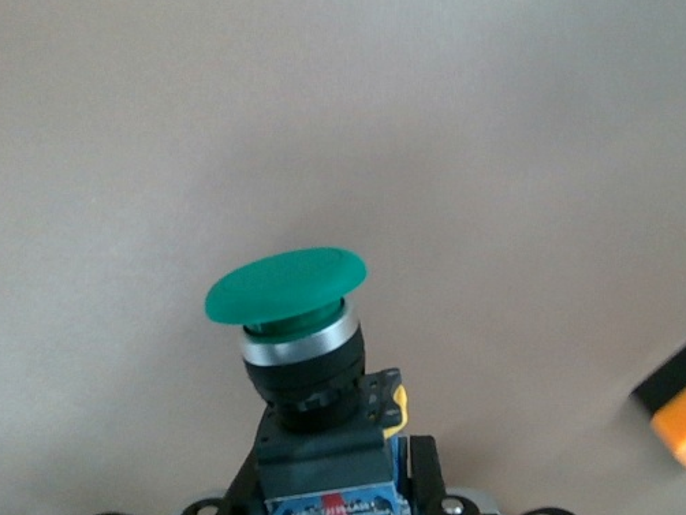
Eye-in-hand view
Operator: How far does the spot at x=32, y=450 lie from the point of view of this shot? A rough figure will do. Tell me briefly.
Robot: About 402 millimetres from the camera.
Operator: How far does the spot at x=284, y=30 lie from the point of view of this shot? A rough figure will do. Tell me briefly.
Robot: About 302 millimetres from the camera.
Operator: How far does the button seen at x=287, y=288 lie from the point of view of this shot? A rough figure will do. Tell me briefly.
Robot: About 130 millimetres from the camera.
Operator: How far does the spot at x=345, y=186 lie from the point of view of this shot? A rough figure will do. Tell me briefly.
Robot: About 330 millimetres from the camera.
